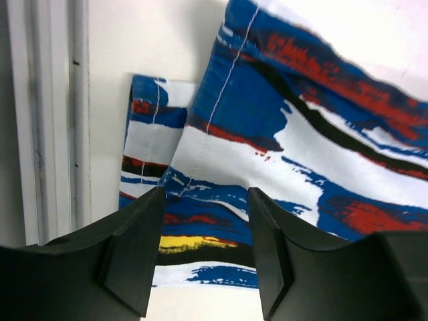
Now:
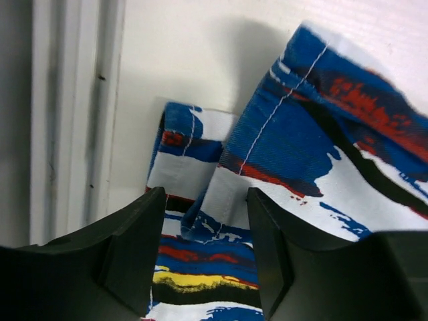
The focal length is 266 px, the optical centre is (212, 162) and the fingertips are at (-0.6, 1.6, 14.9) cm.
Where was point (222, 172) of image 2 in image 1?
[190, 135]
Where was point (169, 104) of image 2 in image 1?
[135, 76]
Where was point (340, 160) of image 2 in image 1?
[292, 113]
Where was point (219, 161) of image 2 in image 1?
[186, 125]
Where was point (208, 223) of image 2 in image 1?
[177, 177]
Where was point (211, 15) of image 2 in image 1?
out of view
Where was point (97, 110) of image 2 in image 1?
[75, 93]
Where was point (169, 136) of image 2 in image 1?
[137, 105]
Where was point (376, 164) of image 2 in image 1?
[321, 114]
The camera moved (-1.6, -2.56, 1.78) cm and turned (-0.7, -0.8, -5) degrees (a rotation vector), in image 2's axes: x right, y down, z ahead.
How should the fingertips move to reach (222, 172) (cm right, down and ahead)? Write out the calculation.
In image 1: (190, 135)
Lens distortion: small
Corrected for the turn = (190, 135) rotated by (0.7, 0.8, 5) degrees = (196, 130)
Parallax in y = 130 - 172 = -42 px
Pixels from centre = 130 - 162 = -32 px
Depth = (focal length * move down - pixels from centre * move ahead) / parallax = (266 * (-2.56) - (-32) * 1.78) / (-42) = (-680.96 - (-56.96)) / (-42) = -624 / (-42) = 14.9 cm
Right of the camera = (x - centre x) * depth / focal length = (222 - 212) * 14.9 / 266 = 0.6 cm
Down from the camera = (y - centre y) * depth / focal length = (172 - 162) * 14.9 / 266 = 0.6 cm
From the fingertips = (right, down, depth) - fingertips = (0.6, 0.6, 14.9) - (-0.6, 1.6, 14.9) = (1.2, -1.0, 0.0) cm
Between the fingers? maybe
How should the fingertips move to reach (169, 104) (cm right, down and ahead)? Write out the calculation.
In image 1: (135, 76)
Lens distortion: small
Corrected for the turn = (135, 76) rotated by (0.7, 0.8, 5) degrees = (147, 66)
Parallax in y = 66 - 104 = -38 px
Pixels from centre = 66 - 162 = -96 px
Depth = (focal length * move down - pixels from centre * move ahead) / parallax = (266 * (-2.56) - (-96) * 1.78) / (-38) = (-680.96 - (-170.88)) / (-38) = -510.08 / (-38) = 13.4 cm
Right of the camera = (x - centre x) * depth / focal length = (169 - 212) * 13.4 / 266 = -2.2 cm
Down from the camera = (y - centre y) * depth / focal length = (104 - 162) * 13.4 / 266 = -2.9 cm
From the fingertips = (right, down, depth) - fingertips = (-2.2, -2.9, 13.4) - (-0.6, 1.6, 14.9) = (-1.6, -4.5, -1.5) cm
Between the fingers? no
